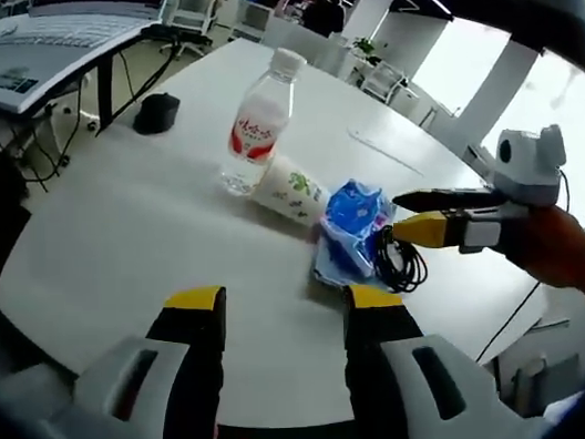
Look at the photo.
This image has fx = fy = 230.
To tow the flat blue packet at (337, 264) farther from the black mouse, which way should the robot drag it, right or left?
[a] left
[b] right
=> b
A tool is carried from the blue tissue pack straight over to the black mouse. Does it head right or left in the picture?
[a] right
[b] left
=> b
